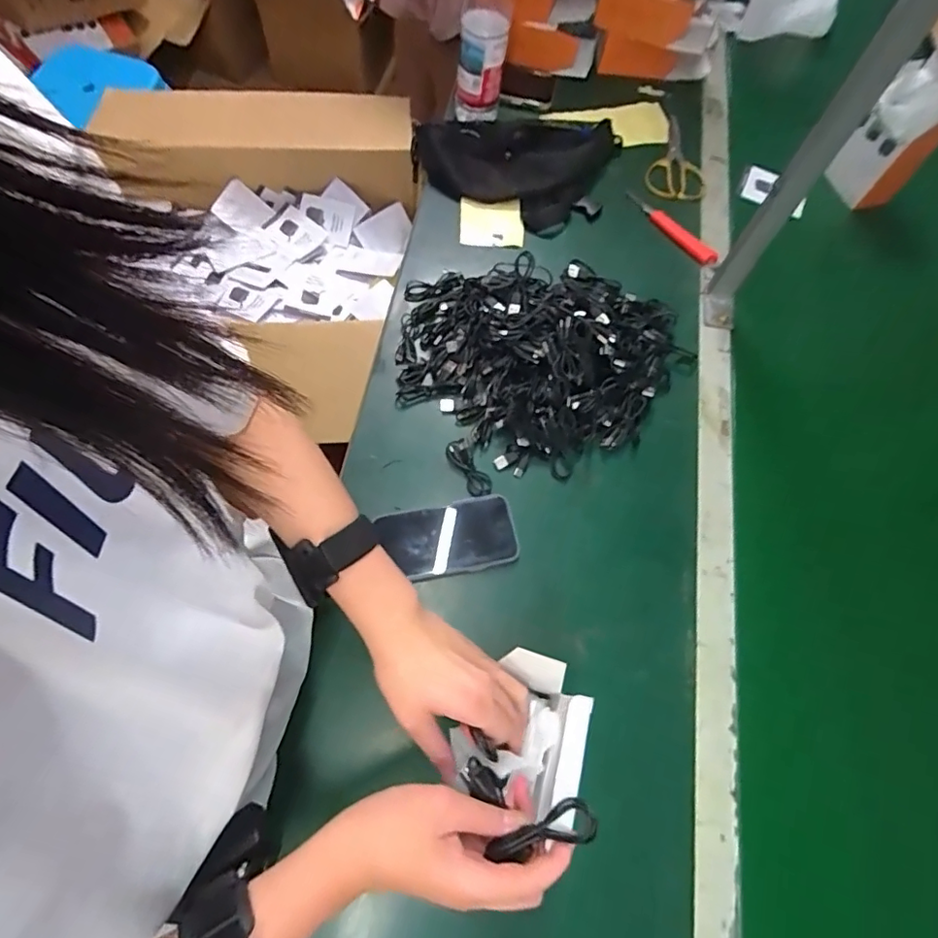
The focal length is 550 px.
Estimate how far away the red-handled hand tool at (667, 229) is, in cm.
76.4
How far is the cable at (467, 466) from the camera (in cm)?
59.7
